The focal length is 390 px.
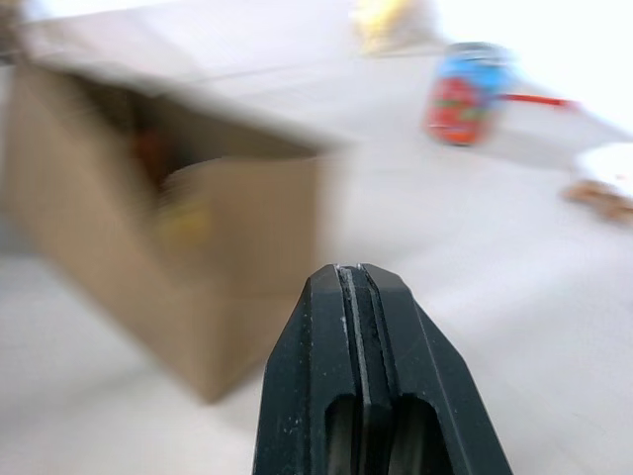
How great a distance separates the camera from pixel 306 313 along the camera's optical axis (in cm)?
7.1

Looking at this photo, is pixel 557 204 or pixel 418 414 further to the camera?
pixel 557 204

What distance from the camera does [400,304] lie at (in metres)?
0.07

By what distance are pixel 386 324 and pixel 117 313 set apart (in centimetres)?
20.0

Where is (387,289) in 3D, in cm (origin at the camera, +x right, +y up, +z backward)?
(1.5, -1.0, -7.6)

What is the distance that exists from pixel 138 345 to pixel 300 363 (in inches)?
7.63

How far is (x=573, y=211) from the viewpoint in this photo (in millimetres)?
339

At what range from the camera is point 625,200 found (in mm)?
314

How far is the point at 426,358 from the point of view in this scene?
6.2 centimetres

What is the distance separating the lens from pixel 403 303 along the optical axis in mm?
73

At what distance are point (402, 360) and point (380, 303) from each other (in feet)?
0.04

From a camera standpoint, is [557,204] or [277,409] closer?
[277,409]

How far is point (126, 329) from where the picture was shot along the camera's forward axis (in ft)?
0.73

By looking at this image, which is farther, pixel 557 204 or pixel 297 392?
pixel 557 204

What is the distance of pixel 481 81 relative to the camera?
34.2cm

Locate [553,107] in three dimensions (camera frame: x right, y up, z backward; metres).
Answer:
(0.298, 0.160, -0.475)

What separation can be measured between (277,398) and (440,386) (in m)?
0.03

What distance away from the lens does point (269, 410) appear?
0.06m

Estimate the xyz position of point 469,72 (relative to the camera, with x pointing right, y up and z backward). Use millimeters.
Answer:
(139, 145, -341)
